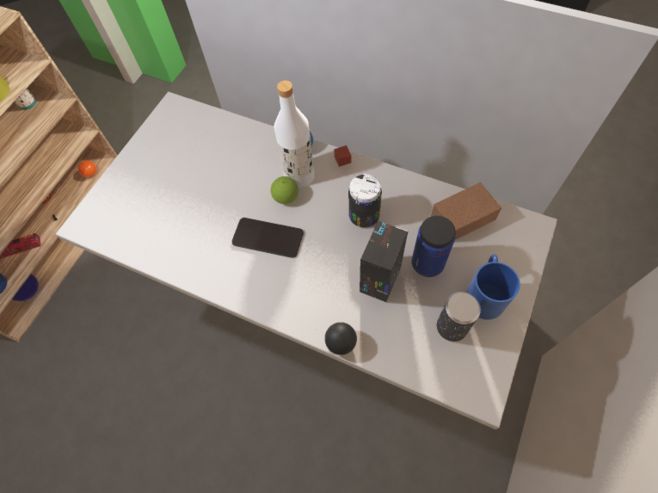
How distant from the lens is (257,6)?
1.255m

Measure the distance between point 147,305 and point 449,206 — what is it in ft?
4.663

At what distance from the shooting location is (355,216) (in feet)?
3.678

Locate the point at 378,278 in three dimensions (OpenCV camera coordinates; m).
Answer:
(0.099, 0.064, 0.978)

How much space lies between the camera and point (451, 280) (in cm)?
108.7

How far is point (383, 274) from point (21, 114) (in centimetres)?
161.5

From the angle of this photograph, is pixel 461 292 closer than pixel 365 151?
Yes

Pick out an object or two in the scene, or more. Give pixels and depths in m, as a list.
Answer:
- can [458, 316]: 0.922 m
- jar [433, 245]: 0.965 m
- box [468, 209]: 1.107 m

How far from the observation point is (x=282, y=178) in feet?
3.816

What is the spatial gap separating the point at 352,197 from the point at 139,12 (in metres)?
1.778

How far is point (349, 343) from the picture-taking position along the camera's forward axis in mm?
975

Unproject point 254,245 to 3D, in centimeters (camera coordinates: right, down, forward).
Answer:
(-17.5, -0.2, 114.2)

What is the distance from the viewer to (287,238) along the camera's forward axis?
1146mm

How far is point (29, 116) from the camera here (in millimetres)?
1811

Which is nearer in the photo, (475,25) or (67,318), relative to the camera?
(475,25)

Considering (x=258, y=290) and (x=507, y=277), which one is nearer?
(x=507, y=277)

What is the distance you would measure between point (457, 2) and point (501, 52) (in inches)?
5.88

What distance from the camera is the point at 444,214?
3.622ft
